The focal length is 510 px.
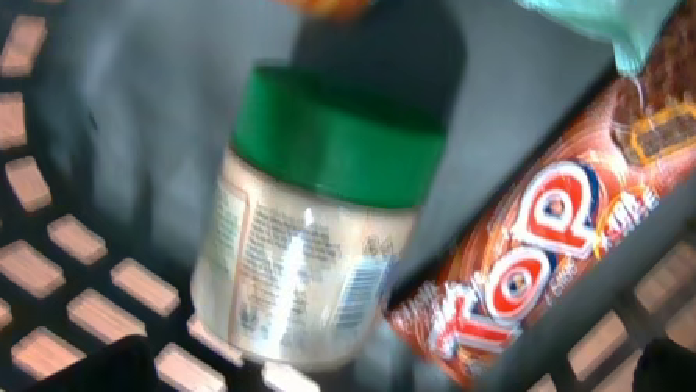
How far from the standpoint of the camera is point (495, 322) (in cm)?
19.2

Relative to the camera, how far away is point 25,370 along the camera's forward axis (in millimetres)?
160

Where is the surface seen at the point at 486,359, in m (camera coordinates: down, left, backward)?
(0.066, -0.056, -0.200)

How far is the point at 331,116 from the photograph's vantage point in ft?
0.44

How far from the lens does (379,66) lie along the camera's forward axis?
0.19 metres

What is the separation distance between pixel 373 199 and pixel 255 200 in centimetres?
3.3

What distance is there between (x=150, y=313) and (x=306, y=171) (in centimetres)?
10.4

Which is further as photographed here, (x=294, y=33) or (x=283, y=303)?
(x=294, y=33)

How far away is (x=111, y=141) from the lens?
219 mm

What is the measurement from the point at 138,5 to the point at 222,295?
0.394 ft

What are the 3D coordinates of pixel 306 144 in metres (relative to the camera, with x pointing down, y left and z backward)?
(-0.014, 0.011, -0.136)

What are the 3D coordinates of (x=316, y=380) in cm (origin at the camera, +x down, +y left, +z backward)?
(7.8, 1.3, -21.8)

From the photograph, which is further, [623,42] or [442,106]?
[442,106]

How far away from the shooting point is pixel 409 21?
0.18 meters

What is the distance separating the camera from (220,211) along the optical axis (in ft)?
0.50

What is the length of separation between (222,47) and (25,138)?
3.27 inches

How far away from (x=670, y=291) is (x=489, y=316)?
0.06m

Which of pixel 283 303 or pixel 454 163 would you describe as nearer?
pixel 283 303

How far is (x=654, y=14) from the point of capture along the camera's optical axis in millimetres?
149

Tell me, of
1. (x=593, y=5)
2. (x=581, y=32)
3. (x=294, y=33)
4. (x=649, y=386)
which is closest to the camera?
(x=649, y=386)

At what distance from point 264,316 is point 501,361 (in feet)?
0.35

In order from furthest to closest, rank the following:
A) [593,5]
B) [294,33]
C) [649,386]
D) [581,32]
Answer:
[294,33] → [581,32] → [593,5] → [649,386]

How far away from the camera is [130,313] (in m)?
0.20
